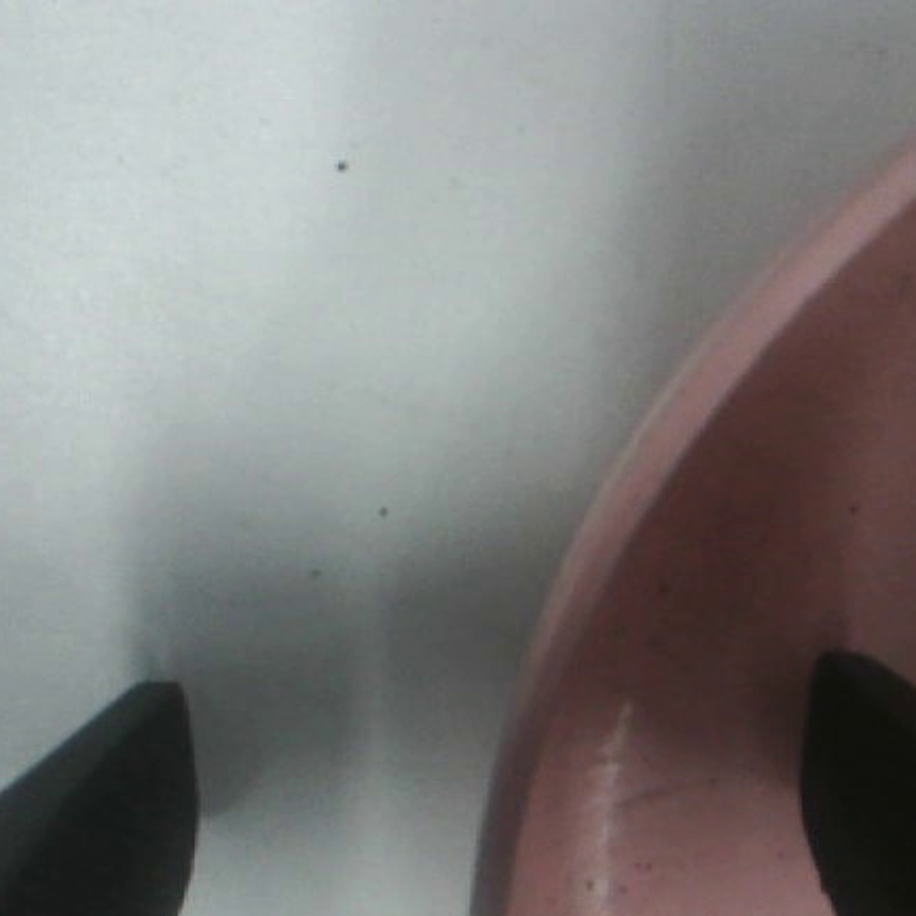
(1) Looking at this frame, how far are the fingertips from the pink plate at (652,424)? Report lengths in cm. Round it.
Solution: 4 cm.
